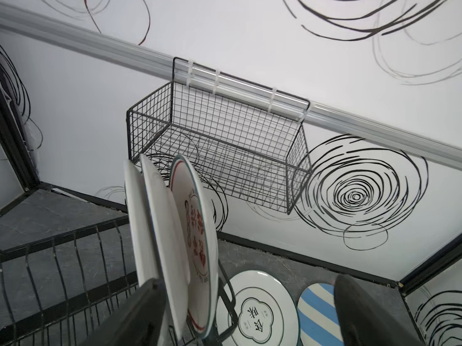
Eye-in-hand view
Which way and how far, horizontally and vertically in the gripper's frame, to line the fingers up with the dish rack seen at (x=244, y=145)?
It's 1.6 cm left and 8.1 cm down.
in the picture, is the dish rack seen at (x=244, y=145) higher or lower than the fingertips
The dish rack seen at (x=244, y=145) is higher in the picture.
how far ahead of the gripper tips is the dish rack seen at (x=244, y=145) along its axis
About 37.9 cm.
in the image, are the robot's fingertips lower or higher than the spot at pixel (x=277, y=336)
In the image, the robot's fingertips appear higher than the spot at pixel (x=277, y=336).
